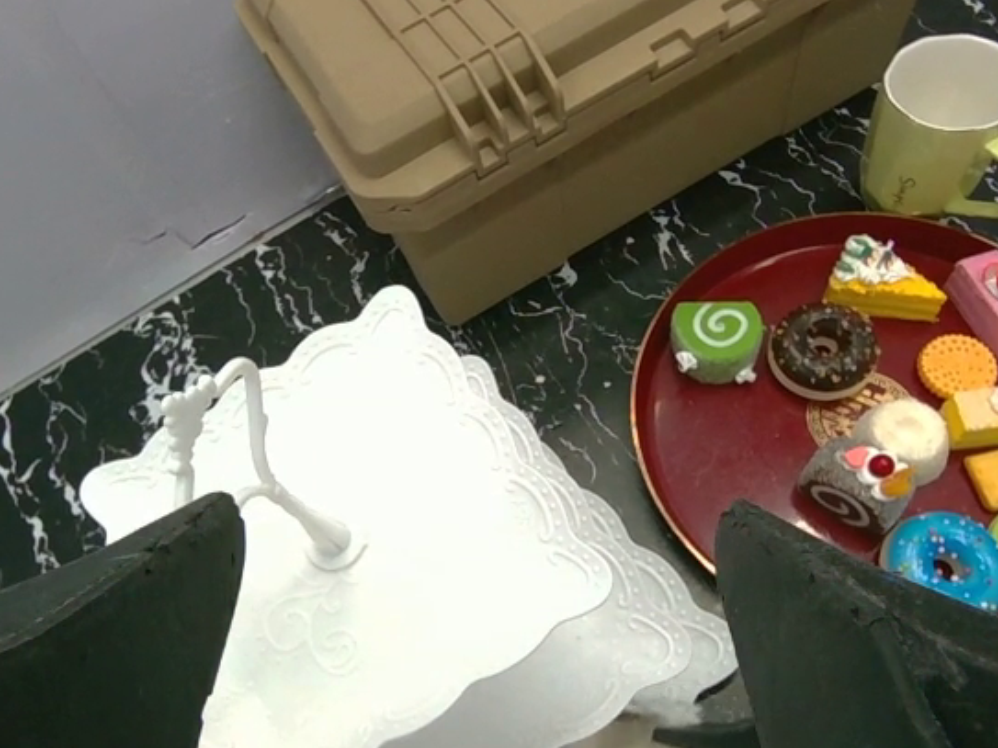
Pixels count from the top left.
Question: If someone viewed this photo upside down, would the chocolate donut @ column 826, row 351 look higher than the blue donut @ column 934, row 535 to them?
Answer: no

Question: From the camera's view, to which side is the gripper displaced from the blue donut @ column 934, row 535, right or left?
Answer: left

